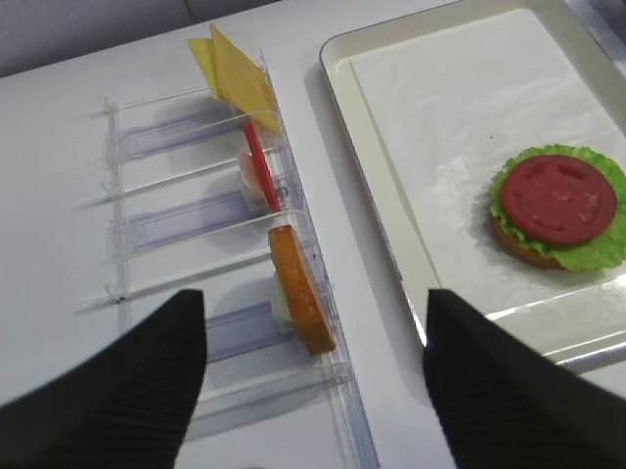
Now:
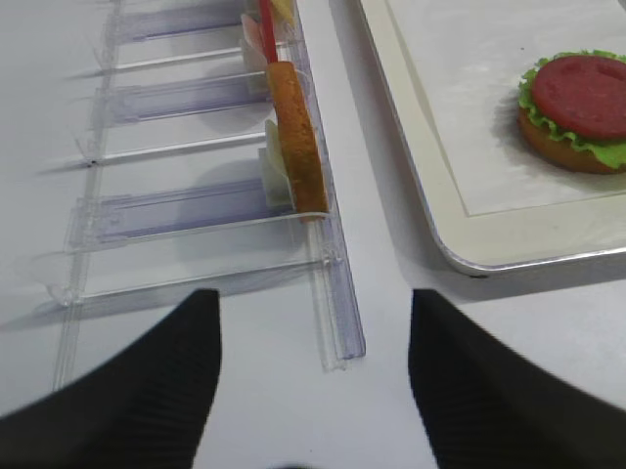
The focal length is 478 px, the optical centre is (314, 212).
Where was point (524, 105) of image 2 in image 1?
[496, 213]
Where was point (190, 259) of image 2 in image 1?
[221, 389]
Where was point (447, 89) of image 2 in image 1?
[426, 188]
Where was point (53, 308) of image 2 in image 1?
hidden
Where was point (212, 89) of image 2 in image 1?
[215, 207]
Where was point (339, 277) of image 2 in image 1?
[352, 394]
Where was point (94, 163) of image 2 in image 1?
[122, 299]
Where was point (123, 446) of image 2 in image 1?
on the gripper
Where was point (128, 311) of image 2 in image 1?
hidden
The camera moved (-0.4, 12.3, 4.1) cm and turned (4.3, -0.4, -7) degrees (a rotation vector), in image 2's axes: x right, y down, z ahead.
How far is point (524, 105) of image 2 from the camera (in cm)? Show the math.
Match in image 1: (496, 213)
Lens distortion: small
Corrected for the turn = (496, 213) rotated by (-4.3, 0.4, 7) degrees = (497, 271)
Parallax in y = 271 − 105 = 166 px
Pixels from centre = 271 − 212 = 59 px
Depth = (focal length × move down − pixels from centre × move ahead) ÷ parallax = (478 × 12.3 − 59 × 4.1) ÷ 166 = (5879.4 − 241.9) ÷ 166 = 5637.5 ÷ 166 = 34.0 cm
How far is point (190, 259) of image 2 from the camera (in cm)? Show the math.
Match in image 1: (221, 389)
Lens distortion: small
Corrected for the turn = (221, 389) rotated by (-4.3, 0.4, 7) degrees = (198, 418)
Parallax in y = 418 − 259 = 159 px
Pixels from centre = 418 − 212 = 206 px
Depth = (focal length × move down − pixels from centre × move ahead) ÷ parallax = (478 × 12.3 − 206 × 4.1) ÷ 159 = (5879.4 − 844.6) ÷ 159 = 5034.8 ÷ 159 = 31.7 cm
